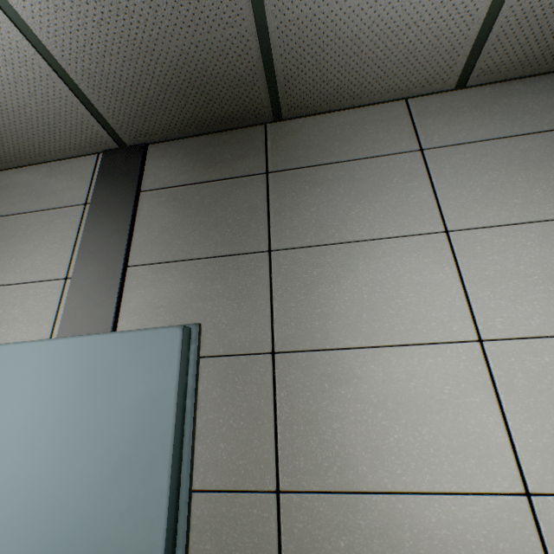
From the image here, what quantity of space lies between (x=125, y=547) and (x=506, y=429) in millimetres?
1293

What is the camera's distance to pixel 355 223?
134 cm

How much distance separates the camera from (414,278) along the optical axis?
1.20 m

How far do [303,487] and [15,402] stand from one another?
1.19 meters

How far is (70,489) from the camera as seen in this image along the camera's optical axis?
940 mm

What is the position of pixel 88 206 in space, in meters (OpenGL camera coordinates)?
(-1.14, 0.43, -1.67)

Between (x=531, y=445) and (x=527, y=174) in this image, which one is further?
(x=527, y=174)

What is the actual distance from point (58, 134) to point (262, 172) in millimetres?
1274

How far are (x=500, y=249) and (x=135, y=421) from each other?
5.23 feet

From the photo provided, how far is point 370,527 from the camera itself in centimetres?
92

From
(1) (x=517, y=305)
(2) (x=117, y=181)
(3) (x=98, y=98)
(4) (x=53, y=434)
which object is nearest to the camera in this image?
(4) (x=53, y=434)

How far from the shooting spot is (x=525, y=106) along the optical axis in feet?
4.69

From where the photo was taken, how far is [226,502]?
39.9 inches

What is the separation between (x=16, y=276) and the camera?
1.57 m

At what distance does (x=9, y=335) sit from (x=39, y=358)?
460 mm

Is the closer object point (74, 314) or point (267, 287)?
point (267, 287)

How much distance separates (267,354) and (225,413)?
287 mm

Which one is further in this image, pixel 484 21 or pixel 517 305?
pixel 484 21

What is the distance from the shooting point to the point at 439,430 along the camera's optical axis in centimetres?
99

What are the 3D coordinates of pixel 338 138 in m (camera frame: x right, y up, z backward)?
(0.34, 0.78, -1.55)

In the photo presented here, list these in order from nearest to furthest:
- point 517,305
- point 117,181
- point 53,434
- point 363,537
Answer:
point 363,537, point 53,434, point 517,305, point 117,181

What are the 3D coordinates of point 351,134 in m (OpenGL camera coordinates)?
(0.41, 0.80, -1.55)

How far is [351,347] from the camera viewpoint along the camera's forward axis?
1.14 m
